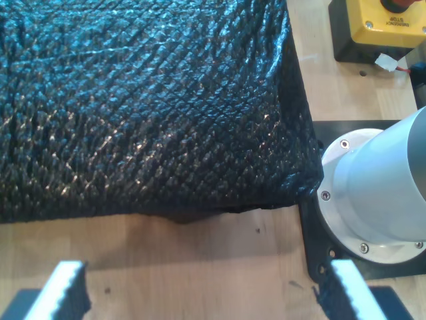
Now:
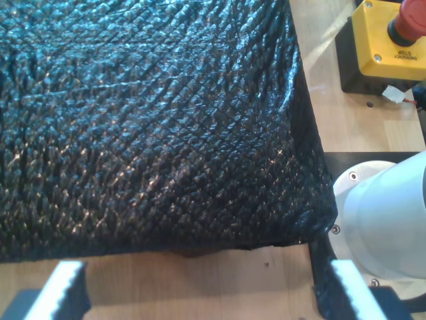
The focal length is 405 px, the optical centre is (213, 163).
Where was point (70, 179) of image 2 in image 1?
[58, 142]
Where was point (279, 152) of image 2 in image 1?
[266, 116]
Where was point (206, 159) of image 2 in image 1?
[192, 123]
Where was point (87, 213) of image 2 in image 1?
[76, 176]
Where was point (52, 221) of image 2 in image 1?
[42, 183]
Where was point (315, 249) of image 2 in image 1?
[305, 216]
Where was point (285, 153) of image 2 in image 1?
[272, 117]
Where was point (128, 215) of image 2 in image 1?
[116, 178]
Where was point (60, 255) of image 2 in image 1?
[51, 216]
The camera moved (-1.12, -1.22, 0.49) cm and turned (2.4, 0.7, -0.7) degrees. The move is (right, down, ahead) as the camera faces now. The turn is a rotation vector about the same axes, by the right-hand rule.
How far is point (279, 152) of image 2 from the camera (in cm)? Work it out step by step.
In image 1: (266, 116)
Lens distortion: small
Corrected for the turn = (266, 116) rotated by (-2.4, -0.7, 0.7) degrees = (261, 134)
Shift in x = 261 - 279 = -18 px
Pixels from centre = 261 - 213 = 48 px
Depth = (focal length * move right - pixels from centre * move ahead) / shift = (405 * (-1.12) - 48 * 0.49) / (-18) = (-453.6 - 23.52) / (-18) = -477.12 / (-18) = 26.5 cm
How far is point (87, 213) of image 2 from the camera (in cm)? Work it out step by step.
In image 1: (76, 176)
Lens distortion: small
Corrected for the turn = (76, 176) rotated by (-2.4, -0.7, 0.7) degrees = (70, 191)
Shift in y = 191 - 213 = -22 px
Pixels from centre = 191 - 163 = 28 px
Depth = (focal length * move down - pixels from centre * move ahead) / shift = (405 * (-1.22) - 28 * 0.49) / (-22) = (-494.1 - 13.72) / (-22) = -507.82 / (-22) = 23.1 cm
